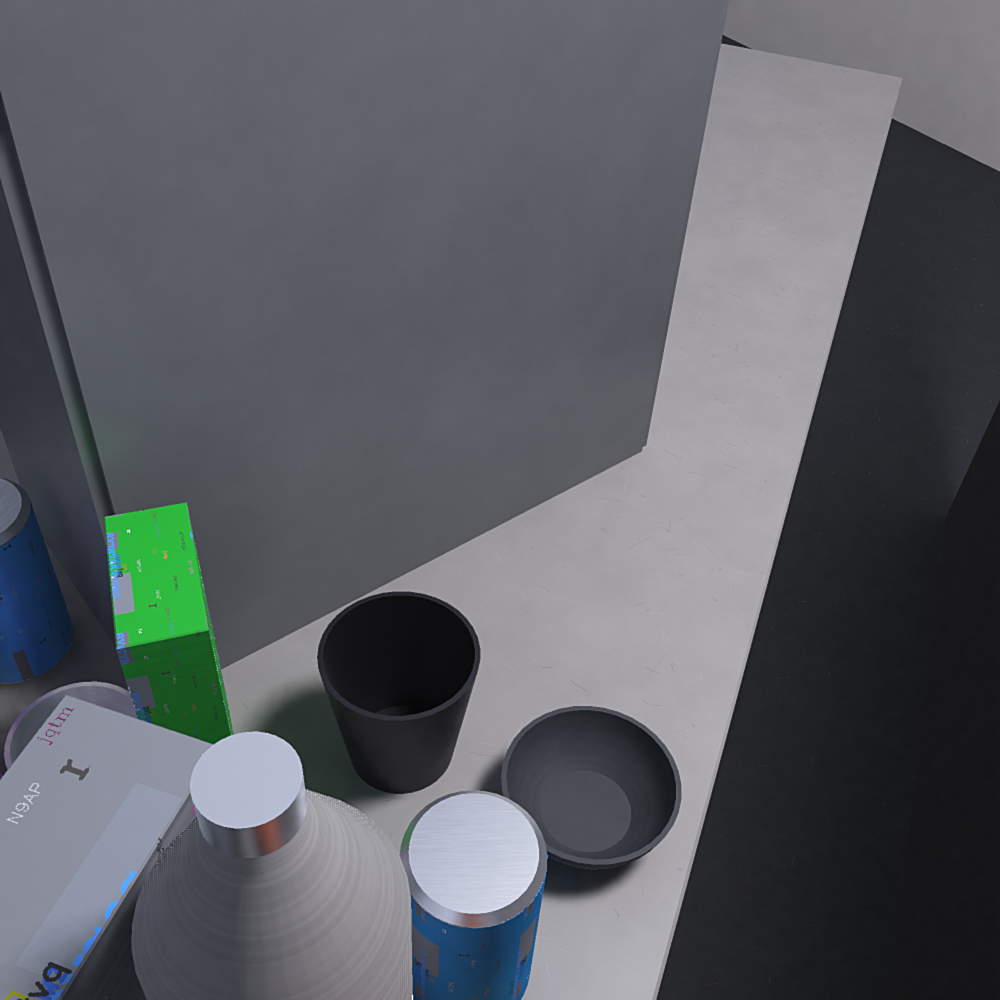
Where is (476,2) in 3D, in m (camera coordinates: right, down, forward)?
(-0.011, -0.238, 0.534)

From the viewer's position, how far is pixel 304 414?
24.52 inches

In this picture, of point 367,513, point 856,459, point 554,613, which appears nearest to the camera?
point 367,513

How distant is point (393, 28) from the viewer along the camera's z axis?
1.684ft

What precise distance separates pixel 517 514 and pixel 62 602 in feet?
1.038

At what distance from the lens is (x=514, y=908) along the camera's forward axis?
47.9cm

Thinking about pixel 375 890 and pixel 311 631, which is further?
pixel 311 631

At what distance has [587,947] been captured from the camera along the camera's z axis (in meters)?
0.591

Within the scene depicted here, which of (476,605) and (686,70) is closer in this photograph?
(686,70)

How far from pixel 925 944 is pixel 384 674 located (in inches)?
32.52

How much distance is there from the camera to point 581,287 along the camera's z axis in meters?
0.711

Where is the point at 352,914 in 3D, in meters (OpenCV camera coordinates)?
(-0.044, 0.123, 0.331)

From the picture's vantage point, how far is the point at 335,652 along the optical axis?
62.8 cm

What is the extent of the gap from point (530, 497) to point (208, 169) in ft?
1.261

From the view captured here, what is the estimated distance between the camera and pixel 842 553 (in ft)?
5.857

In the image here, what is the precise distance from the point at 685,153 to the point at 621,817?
16.00 inches

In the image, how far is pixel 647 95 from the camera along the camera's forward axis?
64.6 cm

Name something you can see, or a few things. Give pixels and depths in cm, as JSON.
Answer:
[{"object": "cup", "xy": [399, 677], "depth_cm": 67.7}, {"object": "bowl", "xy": [593, 785], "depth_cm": 65.7}]
